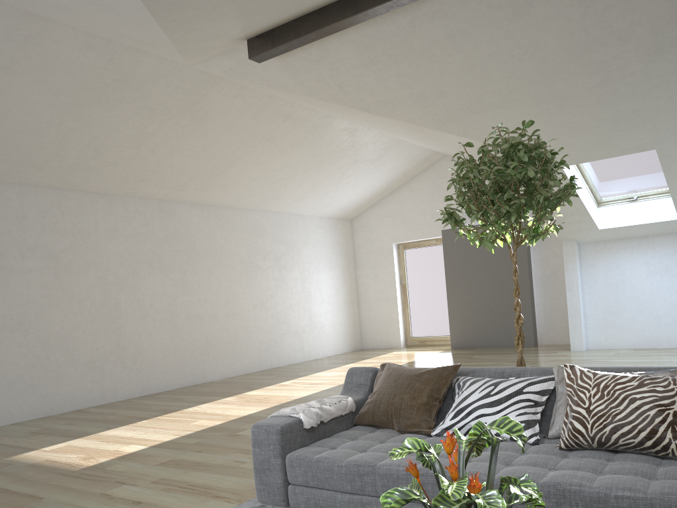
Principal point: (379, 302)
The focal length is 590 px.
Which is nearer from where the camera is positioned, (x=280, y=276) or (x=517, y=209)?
(x=517, y=209)

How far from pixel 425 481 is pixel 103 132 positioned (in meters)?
6.05

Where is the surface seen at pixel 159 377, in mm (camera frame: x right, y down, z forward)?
(-3125, 1062, 8356)

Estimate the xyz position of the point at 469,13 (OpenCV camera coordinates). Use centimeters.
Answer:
(77, -249, 506)

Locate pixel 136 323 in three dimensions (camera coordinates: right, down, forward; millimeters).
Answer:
(-3350, 291, 8103)

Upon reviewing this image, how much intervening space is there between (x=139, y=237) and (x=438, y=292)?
19.0 ft

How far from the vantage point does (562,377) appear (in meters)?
2.73

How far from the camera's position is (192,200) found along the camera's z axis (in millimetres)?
8946

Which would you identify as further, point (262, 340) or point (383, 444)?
point (262, 340)

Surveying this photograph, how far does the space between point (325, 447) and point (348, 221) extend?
32.5 feet

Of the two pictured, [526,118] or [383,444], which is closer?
[383,444]

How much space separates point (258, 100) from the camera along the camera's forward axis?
23.7 feet

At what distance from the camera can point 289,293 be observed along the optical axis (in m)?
10.8

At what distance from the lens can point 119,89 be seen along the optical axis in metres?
6.11

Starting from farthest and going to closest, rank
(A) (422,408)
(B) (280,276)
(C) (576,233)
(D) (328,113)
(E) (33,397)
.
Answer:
(B) (280,276) > (C) (576,233) > (D) (328,113) > (E) (33,397) > (A) (422,408)

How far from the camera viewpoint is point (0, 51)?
5.10 m

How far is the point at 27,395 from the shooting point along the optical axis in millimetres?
6859

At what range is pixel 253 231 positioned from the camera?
1009 centimetres

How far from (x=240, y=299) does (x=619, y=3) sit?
6957mm

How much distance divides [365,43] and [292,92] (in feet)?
3.89

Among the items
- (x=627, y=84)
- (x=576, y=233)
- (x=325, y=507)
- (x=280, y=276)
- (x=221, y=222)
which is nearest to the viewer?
(x=325, y=507)

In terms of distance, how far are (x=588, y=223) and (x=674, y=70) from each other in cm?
323

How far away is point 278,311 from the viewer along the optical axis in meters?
10.5
